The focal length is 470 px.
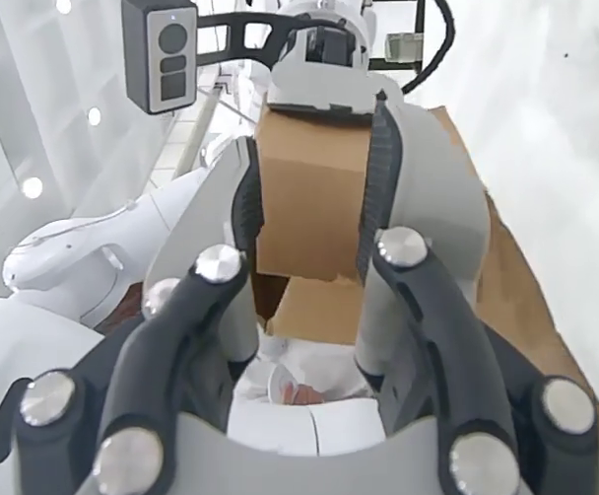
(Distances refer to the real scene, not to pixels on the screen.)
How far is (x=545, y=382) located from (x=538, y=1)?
1.182 feet

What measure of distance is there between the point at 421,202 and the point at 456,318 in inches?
1.02

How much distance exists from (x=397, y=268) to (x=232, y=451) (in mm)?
38

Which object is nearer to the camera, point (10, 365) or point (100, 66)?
point (10, 365)

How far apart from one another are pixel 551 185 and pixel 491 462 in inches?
13.94

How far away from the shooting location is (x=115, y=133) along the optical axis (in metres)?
5.84

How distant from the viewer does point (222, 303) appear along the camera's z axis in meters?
0.09

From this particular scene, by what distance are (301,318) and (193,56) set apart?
0.561 feet

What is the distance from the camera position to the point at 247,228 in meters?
0.11

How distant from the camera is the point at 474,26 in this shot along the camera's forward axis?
46.9 cm

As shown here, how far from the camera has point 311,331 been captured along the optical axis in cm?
18.2

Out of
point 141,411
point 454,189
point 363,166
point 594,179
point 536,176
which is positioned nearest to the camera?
point 141,411

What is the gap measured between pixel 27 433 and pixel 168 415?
22mm

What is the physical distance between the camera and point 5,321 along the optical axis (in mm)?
471

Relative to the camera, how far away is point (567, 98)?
12.33 inches

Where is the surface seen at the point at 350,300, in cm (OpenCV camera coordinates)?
(1.8, 1.9, 17.9)

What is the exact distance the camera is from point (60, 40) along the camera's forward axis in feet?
15.68

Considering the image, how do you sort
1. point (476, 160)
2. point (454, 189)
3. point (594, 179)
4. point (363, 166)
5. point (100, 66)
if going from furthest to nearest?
point (100, 66), point (476, 160), point (594, 179), point (363, 166), point (454, 189)

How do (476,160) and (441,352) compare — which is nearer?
(441,352)

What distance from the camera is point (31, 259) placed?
23.52 inches

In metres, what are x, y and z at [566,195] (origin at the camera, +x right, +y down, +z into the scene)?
(0.201, -0.036, 0.339)

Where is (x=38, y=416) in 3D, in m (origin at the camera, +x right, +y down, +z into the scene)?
(-0.038, 0.024, 0.076)

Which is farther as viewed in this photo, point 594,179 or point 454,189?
point 594,179
